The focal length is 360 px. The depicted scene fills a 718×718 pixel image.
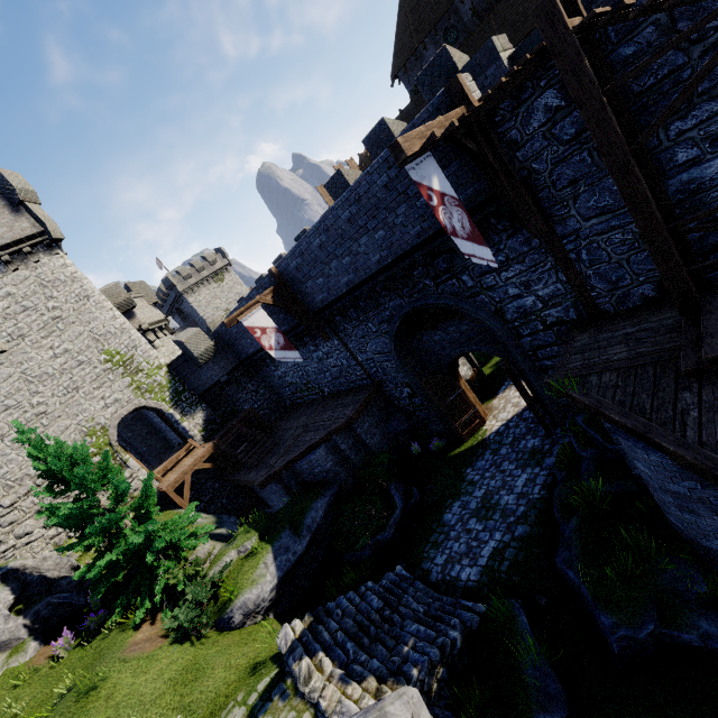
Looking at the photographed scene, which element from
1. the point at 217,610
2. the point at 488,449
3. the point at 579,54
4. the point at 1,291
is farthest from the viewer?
the point at 1,291

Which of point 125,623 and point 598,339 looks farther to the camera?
point 125,623

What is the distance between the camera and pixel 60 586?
531 inches

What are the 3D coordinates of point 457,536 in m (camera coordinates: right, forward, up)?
(3.09, 11.31, -5.60)

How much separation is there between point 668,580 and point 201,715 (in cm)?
1081

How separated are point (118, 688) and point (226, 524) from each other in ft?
26.3

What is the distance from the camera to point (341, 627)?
9.29 meters

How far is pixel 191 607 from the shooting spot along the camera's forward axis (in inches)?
451

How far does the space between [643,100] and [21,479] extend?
1021 inches

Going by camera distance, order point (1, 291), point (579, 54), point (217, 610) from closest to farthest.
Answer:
point (579, 54) → point (217, 610) → point (1, 291)

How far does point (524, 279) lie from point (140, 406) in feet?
67.8

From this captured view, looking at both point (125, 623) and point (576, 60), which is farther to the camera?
point (125, 623)

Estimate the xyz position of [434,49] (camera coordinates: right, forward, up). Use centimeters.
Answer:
(651, 3088, 2658)

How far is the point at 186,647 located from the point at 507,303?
13856 mm

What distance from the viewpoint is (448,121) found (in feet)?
23.9

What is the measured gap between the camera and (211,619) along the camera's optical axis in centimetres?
1121

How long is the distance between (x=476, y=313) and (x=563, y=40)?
6949 millimetres

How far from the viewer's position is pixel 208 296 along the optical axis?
57.0 metres

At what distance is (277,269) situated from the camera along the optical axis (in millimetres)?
15531

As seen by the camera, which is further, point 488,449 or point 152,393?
point 152,393

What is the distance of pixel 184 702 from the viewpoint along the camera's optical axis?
8.93 metres

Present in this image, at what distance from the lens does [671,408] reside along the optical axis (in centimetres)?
621

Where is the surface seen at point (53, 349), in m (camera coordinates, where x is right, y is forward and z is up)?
(-15.97, 18.75, 0.50)
